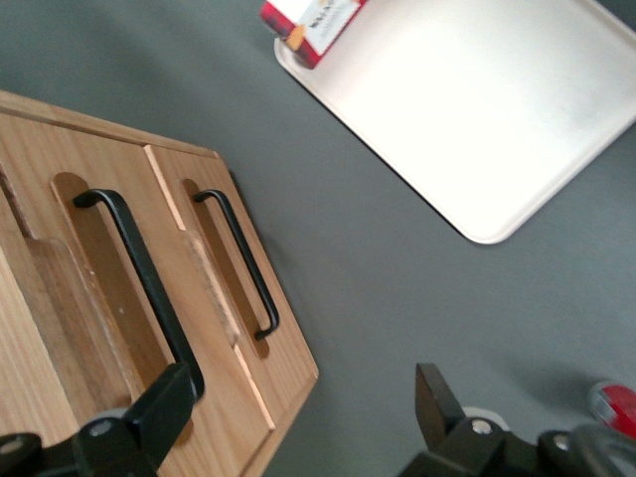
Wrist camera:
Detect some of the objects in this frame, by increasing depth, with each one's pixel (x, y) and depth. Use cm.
wooden drawer cabinet: [84, 339], 23.6 cm
red and white box: [309, 28], 41.3 cm
red can: [613, 404], 41.5 cm
white tray: [487, 108], 44.6 cm

